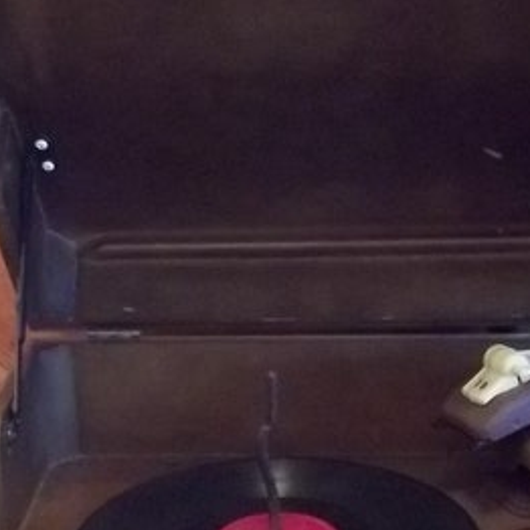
What would the lid hinge located at 25,219 measure tip to tip, in m?
=> Roughly 0.18 m at its longest.
Give the depth of the lid hinge located at 25,219 relative to the camera. Use m.
=> About 1.28 m from the camera.
